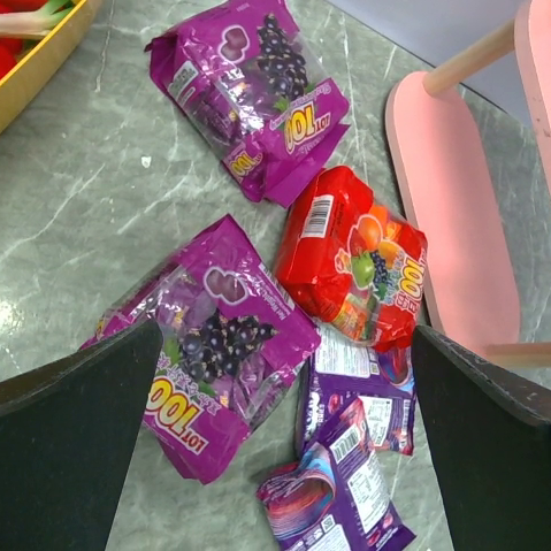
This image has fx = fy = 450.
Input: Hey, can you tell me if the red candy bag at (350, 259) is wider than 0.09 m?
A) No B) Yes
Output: B) Yes
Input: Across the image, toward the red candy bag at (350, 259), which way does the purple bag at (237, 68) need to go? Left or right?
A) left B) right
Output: B) right
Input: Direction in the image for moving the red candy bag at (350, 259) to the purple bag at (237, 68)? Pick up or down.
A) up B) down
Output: A) up
